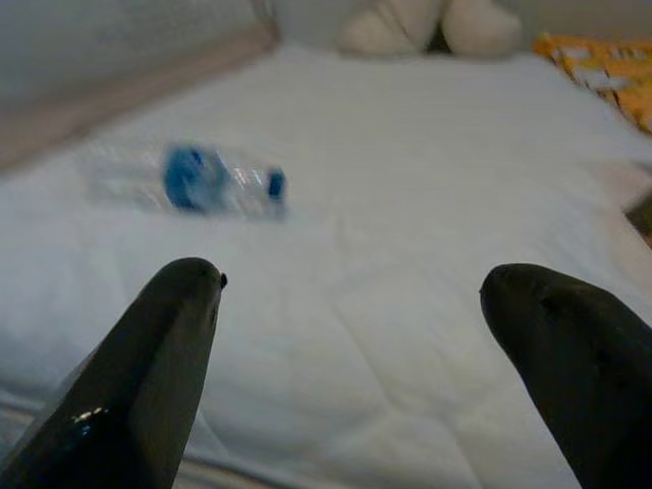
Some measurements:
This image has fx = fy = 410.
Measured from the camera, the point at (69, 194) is 46 cm away.
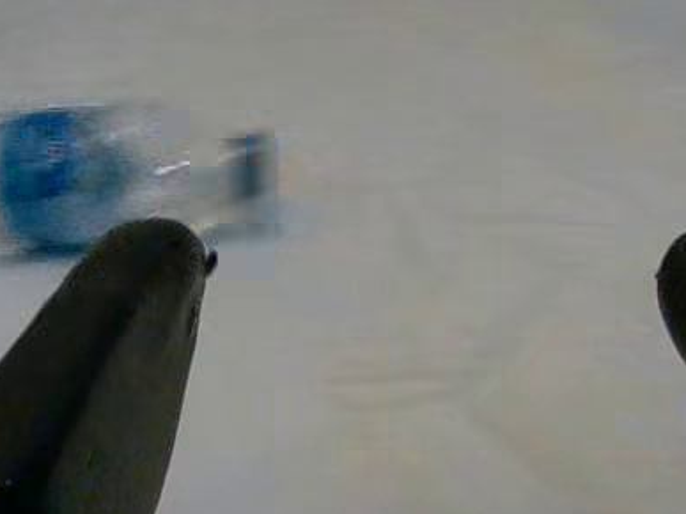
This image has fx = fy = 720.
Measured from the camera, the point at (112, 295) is 8 cm away.
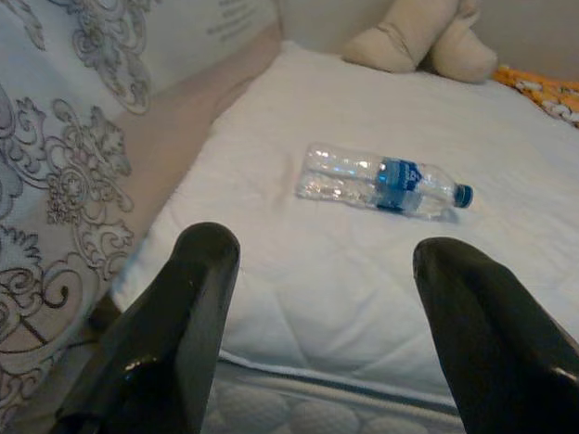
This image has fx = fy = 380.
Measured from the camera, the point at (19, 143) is 24 cm away.
